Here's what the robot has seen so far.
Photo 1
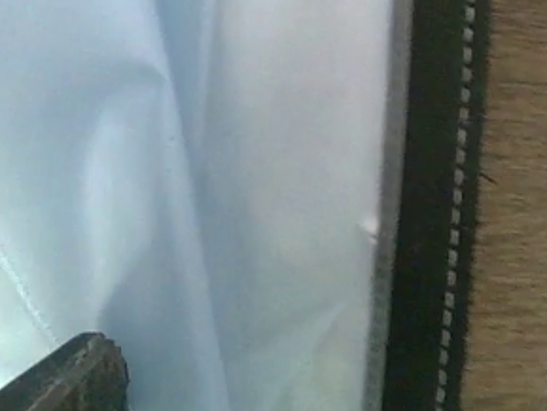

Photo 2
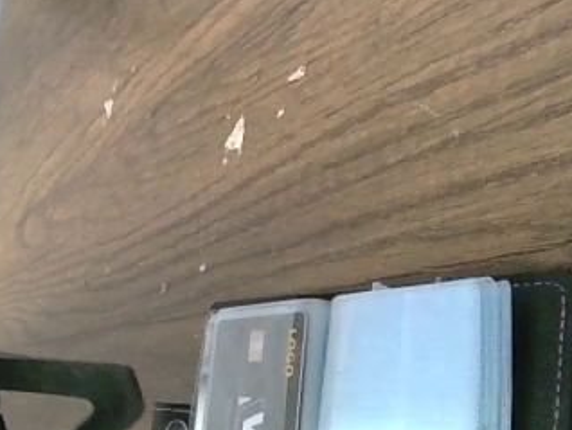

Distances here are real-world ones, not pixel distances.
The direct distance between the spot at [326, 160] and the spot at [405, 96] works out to 0.04 m.
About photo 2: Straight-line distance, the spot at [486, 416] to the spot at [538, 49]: 0.10 m.
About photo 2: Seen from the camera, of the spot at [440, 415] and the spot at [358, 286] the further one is the spot at [358, 286].
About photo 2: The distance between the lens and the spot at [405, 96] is 0.23 m.
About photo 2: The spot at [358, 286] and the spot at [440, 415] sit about 0.06 m from each other.
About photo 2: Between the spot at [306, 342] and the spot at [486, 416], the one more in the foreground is the spot at [486, 416].
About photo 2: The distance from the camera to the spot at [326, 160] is 0.26 m.
